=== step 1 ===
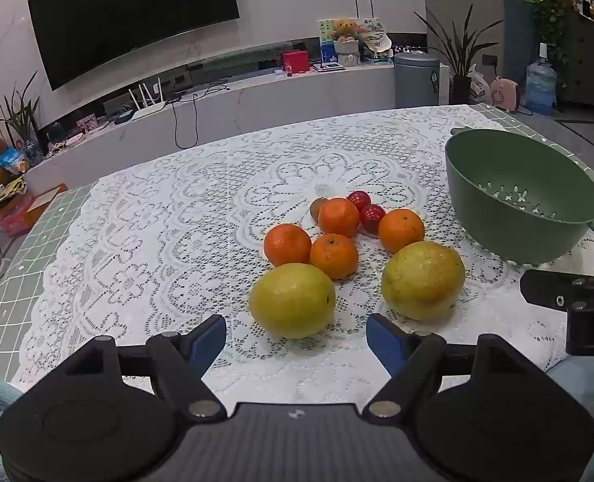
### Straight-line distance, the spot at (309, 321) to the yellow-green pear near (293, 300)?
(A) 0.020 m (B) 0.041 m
(A)

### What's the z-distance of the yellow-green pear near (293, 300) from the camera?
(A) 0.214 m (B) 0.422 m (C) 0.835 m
(A)

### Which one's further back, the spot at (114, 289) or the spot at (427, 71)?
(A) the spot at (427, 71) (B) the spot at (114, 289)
(A)

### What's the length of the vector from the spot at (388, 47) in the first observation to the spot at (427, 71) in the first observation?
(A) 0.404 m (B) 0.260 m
(A)

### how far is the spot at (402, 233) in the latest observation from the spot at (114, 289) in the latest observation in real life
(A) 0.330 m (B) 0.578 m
(A)

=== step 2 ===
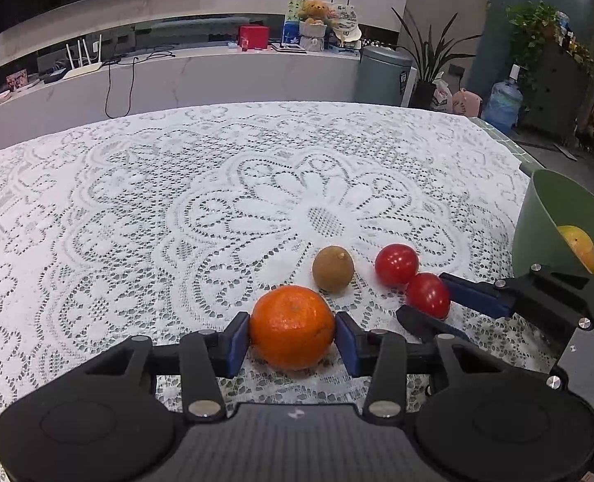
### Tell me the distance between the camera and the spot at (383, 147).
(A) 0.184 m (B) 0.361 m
(B)

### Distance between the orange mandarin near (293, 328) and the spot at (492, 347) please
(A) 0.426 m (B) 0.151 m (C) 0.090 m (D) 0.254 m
(B)

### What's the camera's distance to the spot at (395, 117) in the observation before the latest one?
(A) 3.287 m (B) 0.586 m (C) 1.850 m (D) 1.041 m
(B)

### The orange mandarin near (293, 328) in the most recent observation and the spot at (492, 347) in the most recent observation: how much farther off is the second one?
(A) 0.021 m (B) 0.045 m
(B)

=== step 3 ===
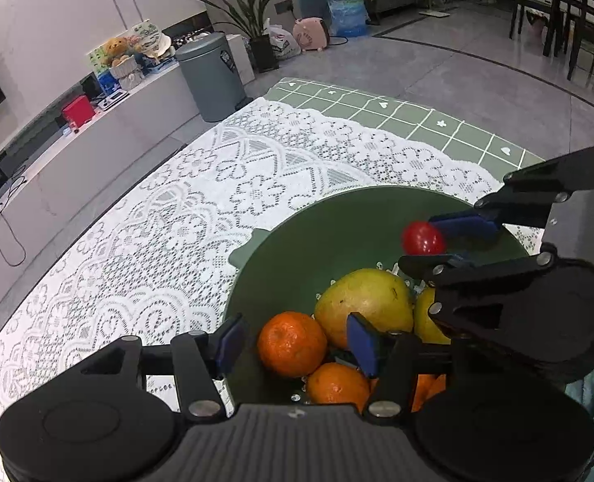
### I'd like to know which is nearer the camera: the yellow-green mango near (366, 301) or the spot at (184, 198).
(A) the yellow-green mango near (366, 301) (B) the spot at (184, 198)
(A)

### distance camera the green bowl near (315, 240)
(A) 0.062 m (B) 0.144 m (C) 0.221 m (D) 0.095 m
(C)

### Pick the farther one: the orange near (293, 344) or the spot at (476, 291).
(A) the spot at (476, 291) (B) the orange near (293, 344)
(B)

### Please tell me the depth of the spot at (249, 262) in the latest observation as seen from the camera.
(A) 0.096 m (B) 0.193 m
(B)

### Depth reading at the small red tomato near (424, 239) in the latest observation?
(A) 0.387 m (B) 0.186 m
(B)

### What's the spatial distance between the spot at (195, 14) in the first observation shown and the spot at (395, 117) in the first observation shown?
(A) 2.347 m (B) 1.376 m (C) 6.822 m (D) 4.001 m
(B)

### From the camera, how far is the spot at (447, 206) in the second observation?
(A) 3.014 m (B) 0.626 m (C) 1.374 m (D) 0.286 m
(D)

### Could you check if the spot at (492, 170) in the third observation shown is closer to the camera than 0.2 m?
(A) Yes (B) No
(B)

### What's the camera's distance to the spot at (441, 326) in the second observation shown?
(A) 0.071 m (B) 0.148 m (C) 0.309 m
(B)

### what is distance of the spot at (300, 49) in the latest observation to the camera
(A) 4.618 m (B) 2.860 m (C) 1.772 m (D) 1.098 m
(C)

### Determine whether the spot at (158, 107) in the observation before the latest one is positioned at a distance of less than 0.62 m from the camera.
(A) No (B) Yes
(A)

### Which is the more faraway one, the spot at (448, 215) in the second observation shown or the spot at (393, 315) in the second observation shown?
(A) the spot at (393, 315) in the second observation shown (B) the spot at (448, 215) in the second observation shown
(B)

